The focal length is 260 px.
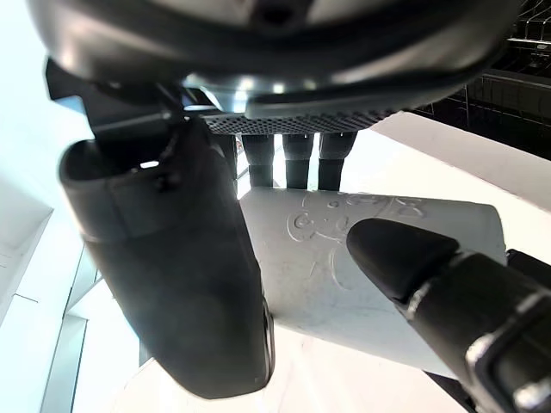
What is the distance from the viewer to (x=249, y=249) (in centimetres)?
6.3

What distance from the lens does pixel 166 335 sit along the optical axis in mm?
64

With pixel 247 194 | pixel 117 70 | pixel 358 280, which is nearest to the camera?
pixel 117 70

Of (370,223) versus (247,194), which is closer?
(370,223)

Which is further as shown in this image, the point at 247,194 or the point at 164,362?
the point at 247,194

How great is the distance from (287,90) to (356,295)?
0.074 meters

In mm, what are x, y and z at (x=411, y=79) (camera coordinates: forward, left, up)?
(49, -25, 25)

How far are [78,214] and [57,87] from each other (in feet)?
0.076

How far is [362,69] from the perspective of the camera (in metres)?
0.047

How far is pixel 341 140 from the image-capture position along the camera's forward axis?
0.128m

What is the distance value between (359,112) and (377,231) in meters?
0.037

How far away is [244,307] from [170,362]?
0.025 m

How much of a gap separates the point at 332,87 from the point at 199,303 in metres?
0.055

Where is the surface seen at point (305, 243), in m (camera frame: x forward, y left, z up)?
(0.107, -0.011, -0.014)

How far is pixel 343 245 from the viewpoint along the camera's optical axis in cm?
10.1

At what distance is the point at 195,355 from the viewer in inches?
2.68

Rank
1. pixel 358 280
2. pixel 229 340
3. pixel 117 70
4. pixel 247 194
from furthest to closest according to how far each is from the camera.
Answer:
pixel 247 194, pixel 358 280, pixel 229 340, pixel 117 70

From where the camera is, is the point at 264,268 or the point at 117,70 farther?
the point at 264,268

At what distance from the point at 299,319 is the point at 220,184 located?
0.219ft

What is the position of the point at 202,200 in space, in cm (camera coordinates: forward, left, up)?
(5.2, 1.5, 0.2)

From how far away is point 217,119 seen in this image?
0.074 m

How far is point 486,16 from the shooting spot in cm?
4.2

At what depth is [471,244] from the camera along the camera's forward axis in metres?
0.086
